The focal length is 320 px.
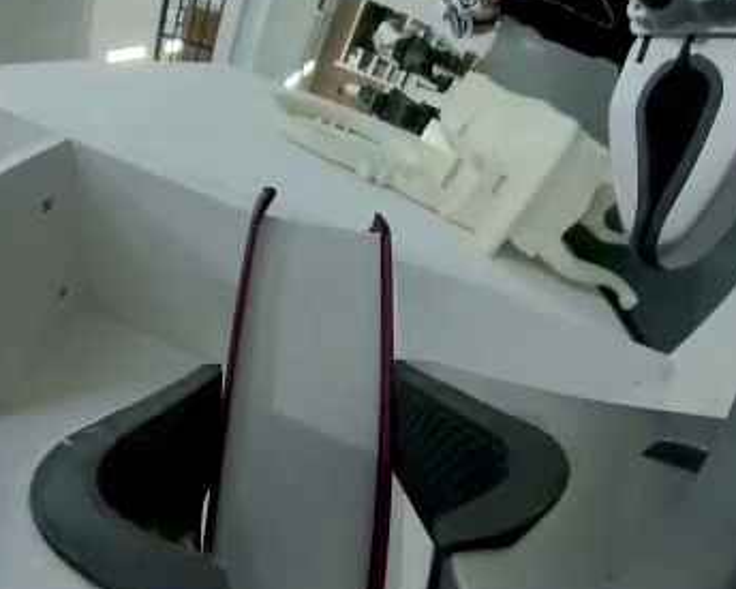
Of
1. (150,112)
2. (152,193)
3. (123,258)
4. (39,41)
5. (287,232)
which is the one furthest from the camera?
(39,41)

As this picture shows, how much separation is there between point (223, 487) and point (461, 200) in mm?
1096

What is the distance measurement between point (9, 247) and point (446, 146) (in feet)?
4.517

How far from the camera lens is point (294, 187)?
76.9 centimetres

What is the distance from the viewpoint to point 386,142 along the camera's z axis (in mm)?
1369

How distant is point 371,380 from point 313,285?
0.032 m

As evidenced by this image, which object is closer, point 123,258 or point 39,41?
point 123,258

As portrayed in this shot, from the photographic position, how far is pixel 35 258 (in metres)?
0.204

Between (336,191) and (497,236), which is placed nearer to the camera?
(336,191)

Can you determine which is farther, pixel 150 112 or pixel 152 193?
pixel 150 112

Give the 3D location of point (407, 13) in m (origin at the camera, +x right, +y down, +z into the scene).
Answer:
(0.537, -2.679, 2.468)

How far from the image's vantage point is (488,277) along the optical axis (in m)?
0.897

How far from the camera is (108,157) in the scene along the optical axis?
19.7 cm

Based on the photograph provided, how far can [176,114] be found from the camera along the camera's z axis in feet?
2.510

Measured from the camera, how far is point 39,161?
161mm

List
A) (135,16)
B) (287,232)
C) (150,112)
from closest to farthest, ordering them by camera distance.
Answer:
1. (287,232)
2. (150,112)
3. (135,16)

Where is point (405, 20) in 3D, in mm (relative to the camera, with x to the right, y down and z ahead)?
(645, -3321, 3167)

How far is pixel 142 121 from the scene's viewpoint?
2.145 ft

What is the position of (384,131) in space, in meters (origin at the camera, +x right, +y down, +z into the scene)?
(0.105, -0.793, 1.483)

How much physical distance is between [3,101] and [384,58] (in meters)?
4.477

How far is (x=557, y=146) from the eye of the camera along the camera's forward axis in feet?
2.646

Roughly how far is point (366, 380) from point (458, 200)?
1063mm

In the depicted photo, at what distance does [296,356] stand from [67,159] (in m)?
0.290
